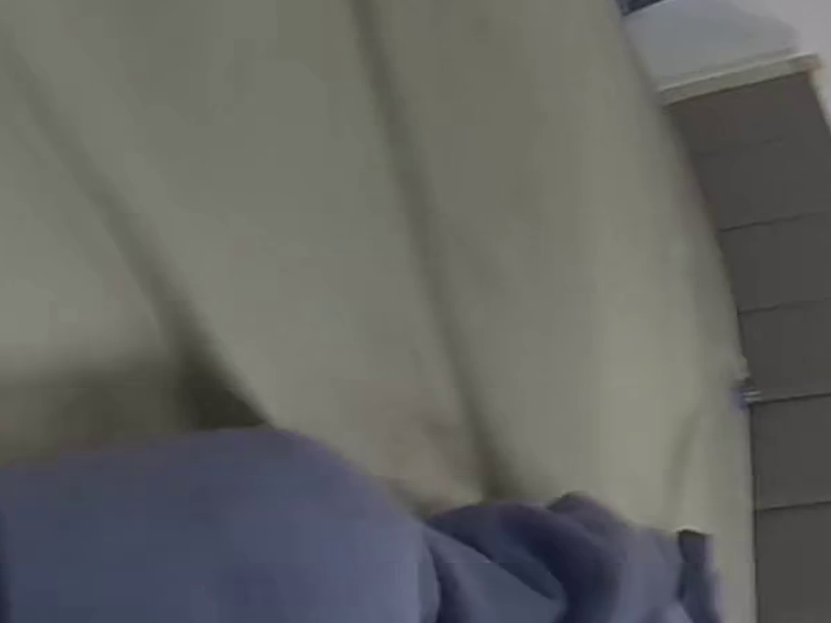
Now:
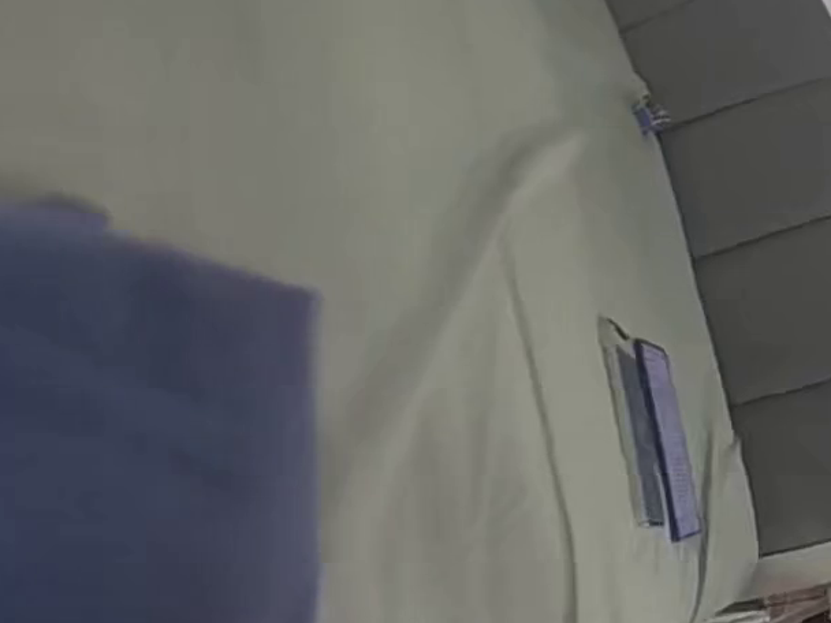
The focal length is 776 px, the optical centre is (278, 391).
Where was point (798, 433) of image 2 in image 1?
out of view
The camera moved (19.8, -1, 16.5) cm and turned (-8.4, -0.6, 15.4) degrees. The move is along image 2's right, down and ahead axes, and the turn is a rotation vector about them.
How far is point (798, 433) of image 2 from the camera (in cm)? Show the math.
Match in image 1: out of view, so can't triangulate
Depth ≈ 59.5 cm
